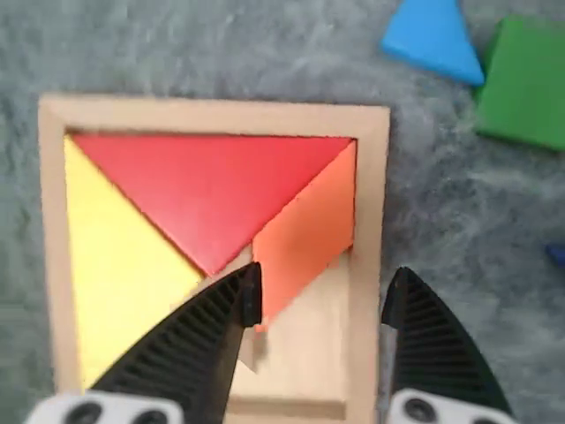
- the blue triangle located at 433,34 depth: 13 centimeters
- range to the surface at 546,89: 13 centimeters
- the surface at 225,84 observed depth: 14 centimeters
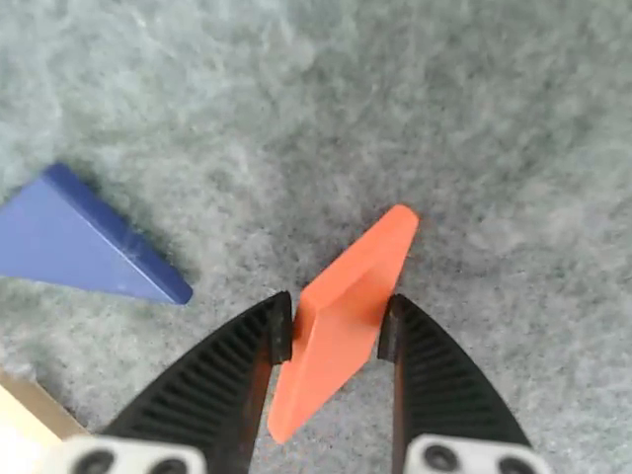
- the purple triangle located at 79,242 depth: 12 centimeters
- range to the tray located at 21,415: 14 centimeters
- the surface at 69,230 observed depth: 11 centimeters
